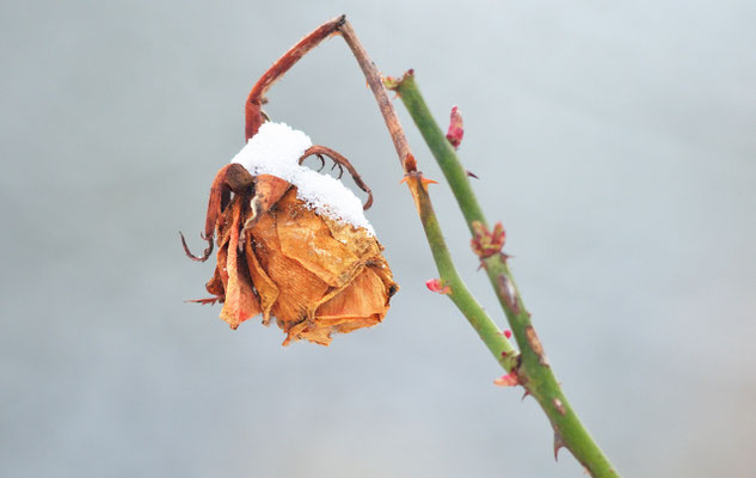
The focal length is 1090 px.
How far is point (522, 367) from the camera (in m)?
0.179
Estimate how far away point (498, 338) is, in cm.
19.1
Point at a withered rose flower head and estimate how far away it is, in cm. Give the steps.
Location: (294, 241)
Edges: (241, 151), (344, 332)
Size in pixels = √((344 - 241)² + (332 - 151)²) = 208 px
Physical size ≈ 4.0 cm
Depth = focal length × physical size / size in pixels = 1090 × 4.0 / 208 = 21.0 cm
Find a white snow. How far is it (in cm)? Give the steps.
Location: (307, 181)
Edges: (252, 136), (374, 231)
Size in pixels = √((374 - 252)² + (231 - 136)²) = 155 px
Physical size ≈ 3.0 cm
Depth = focal length × physical size / size in pixels = 1090 × 3.0 / 155 = 21.1 cm
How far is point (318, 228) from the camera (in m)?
0.210
